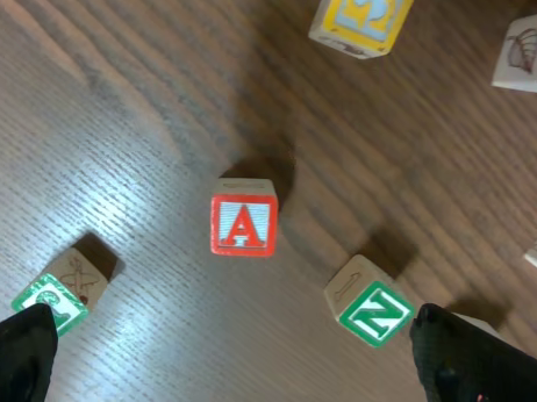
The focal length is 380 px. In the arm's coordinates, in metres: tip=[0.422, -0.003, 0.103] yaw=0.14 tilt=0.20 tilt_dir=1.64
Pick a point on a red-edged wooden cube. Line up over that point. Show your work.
Red-edged wooden cube: pixel (244, 210)
Spot straight below the gripper: (226, 221)
Error right in the image ≈ 0.009 m
Error up in the image ≈ 0.005 m
Image right, in the arm's axes = (cos(yaw), sin(yaw)) = (cos(0.14), sin(0.14)) = (0.990, 0.140)
Image up, in the arm's axes = (-sin(yaw), cos(yaw)) = (-0.140, 0.990)
Move = error right · image right + error up · image up = 0.009 · (0.990, 0.140) + 0.005 · (-0.140, 0.990) = (0.008, 0.006) m
New position = tip + move = (0.422, -0.003) + (0.008, 0.006) = (0.430, 0.003) m
Length of the move = √(0.008² + 0.006²) = 0.010 m
Lined up already (within 0.02 m)? 0.010 < 0.02, so yes
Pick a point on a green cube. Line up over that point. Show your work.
Green cube: pixel (48, 292)
Spot straight below the gripper: (226, 221)
Error right in the image ≈ -0.088 m
Error up in the image ≈ -0.039 m
Image right, in the arm's axes = (cos(yaw), sin(yaw)) = (cos(0.14), sin(0.14)) = (0.990, 0.140)
Image up, in the arm's axes = (-sin(yaw), cos(yaw)) = (-0.140, 0.990)
Move = error right · image right + error up · image up = -0.088 · (0.990, 0.140) + (-0.039) · (-0.140, 0.990) = (-0.082, -0.051) m
New position = tip + move = (0.422, -0.003) + (-0.082, -0.051) = (0.340, -0.054) m
Length of the move = √((-0.082)² + (-0.051)²) = 0.097 m
Lined up already (within 0.02 m)? 0.097 ≥ 0.02, so no
